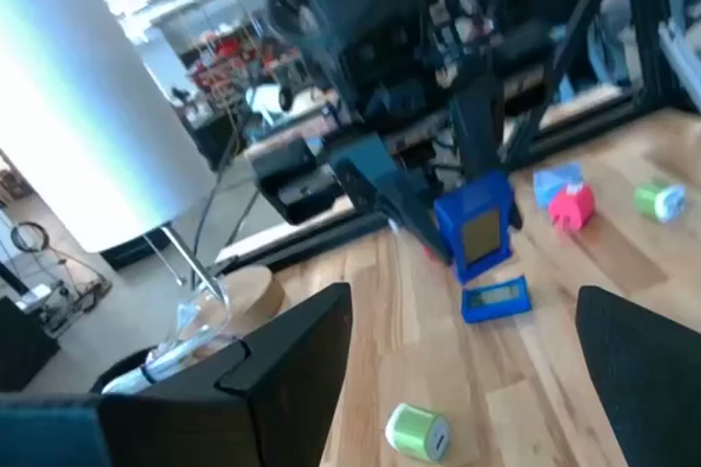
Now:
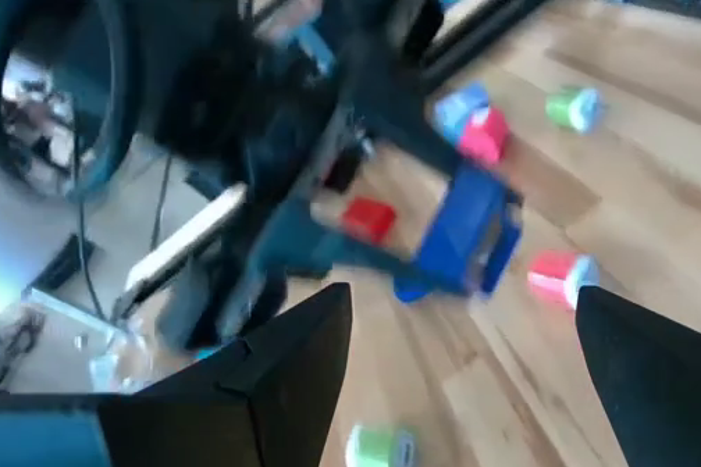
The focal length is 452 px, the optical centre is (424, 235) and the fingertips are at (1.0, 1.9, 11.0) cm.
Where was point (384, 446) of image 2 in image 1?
[422, 428]
